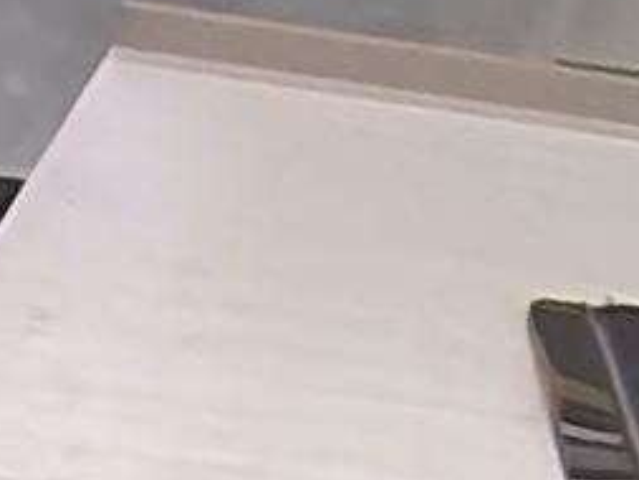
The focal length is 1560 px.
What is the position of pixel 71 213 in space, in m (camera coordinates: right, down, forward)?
(-0.098, -0.010, 0.628)

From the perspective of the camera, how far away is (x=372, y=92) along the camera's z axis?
0.762m

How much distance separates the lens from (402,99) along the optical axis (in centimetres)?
75.6

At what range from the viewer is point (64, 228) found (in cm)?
61.6

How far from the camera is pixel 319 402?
0.546 metres

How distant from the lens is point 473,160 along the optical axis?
2.334 ft

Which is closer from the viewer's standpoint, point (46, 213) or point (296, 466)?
point (296, 466)

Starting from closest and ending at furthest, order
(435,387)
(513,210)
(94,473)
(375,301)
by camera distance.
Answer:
(94,473) → (435,387) → (375,301) → (513,210)

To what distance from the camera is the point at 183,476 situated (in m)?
0.496

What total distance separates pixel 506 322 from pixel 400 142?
0.496 feet

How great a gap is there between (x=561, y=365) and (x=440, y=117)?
196 mm

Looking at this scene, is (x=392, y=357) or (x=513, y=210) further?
(x=513, y=210)

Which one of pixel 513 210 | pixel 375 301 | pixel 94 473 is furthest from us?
pixel 513 210

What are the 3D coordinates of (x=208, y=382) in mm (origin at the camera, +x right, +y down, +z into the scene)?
(-39, 50, 544)

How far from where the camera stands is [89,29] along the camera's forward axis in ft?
3.416

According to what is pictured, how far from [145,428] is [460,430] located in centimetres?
10.9

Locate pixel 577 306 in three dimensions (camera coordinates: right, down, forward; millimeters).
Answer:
(100, 26, 602)

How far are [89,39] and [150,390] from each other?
537 millimetres

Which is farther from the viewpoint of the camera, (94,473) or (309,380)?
(309,380)

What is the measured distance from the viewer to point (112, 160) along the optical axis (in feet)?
2.239

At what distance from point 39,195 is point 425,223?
0.557ft

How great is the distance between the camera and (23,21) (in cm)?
107.1

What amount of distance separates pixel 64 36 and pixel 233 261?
0.465 m
